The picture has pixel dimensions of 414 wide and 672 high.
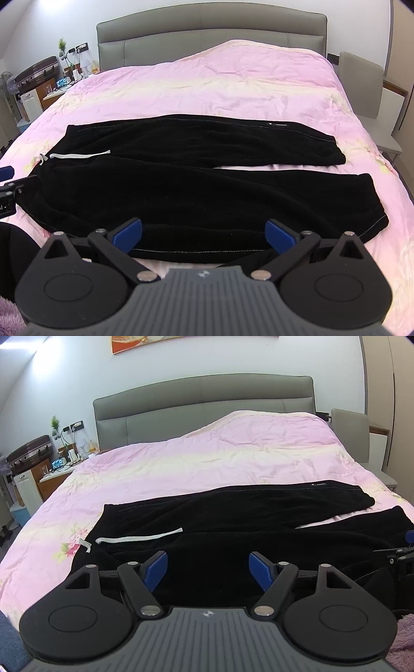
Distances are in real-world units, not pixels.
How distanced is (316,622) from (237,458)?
2.728 ft

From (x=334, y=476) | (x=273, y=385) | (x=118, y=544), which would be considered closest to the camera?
(x=118, y=544)

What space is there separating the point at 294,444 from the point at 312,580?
100.7cm

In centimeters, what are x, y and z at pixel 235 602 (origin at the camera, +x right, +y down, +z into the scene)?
(4.3, 16.1, 29.4)

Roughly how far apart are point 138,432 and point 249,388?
0.917 meters

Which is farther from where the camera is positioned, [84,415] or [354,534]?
[84,415]

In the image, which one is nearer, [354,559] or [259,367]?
[354,559]

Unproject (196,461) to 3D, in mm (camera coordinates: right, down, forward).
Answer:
(-60, -204, 857)

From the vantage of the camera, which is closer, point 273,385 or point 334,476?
point 334,476

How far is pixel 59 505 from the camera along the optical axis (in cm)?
66.9

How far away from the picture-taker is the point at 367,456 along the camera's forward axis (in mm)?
1085

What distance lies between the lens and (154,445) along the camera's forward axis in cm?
110.9

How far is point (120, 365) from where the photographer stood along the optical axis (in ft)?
3.991

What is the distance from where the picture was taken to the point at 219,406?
1.288m

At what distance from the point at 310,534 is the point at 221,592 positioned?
234 mm

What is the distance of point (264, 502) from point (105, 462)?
942mm

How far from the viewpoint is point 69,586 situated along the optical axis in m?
0.067

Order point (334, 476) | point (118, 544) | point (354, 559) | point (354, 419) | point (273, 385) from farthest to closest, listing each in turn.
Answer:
point (273, 385), point (354, 419), point (334, 476), point (118, 544), point (354, 559)

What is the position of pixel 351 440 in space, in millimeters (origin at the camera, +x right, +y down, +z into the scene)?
(1019, -476, 1044)

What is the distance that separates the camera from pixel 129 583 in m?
0.075

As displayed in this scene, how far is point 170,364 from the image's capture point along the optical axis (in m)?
1.251

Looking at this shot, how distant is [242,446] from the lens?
0.964m

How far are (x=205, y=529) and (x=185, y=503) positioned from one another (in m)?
0.145
